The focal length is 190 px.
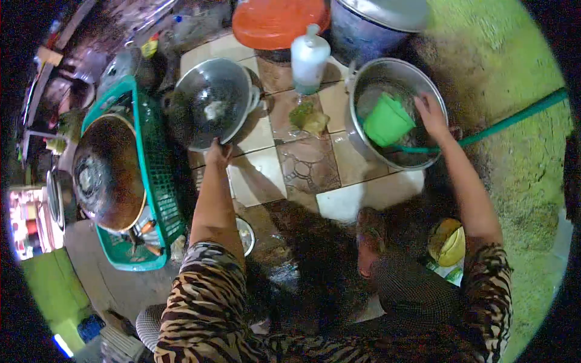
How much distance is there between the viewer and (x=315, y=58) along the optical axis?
417mm

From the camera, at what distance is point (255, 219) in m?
0.70

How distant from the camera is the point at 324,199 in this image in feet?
2.18

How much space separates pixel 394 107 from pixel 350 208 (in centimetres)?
39.0

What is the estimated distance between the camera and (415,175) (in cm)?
64.0

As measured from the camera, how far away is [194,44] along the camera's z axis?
2.070 ft

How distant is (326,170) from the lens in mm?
661

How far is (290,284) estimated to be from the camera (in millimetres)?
592

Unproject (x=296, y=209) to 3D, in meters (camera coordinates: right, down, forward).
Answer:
(0.007, 0.118, 0.684)

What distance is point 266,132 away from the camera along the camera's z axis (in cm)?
66.5

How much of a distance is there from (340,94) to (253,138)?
364 mm

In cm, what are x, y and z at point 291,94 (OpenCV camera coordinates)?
(-1.1, -30.2, 63.8)

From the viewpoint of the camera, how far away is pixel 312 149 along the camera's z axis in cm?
65.7

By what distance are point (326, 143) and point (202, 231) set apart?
50.1 cm

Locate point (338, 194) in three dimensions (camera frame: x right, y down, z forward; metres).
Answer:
(0.157, 0.061, 0.660)
